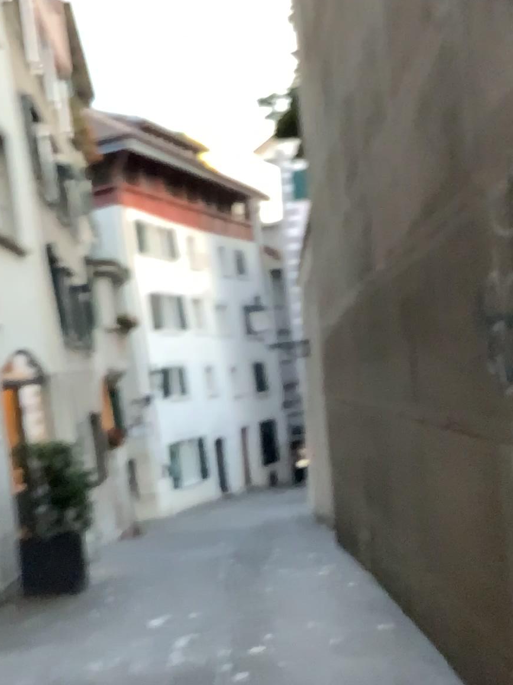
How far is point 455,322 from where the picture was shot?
157 inches

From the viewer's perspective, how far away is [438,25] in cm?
392

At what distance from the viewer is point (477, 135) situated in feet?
11.2

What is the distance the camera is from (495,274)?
331cm

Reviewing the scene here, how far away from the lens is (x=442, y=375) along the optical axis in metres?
4.31

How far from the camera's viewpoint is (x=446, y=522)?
4.41m

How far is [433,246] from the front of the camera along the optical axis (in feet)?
14.1
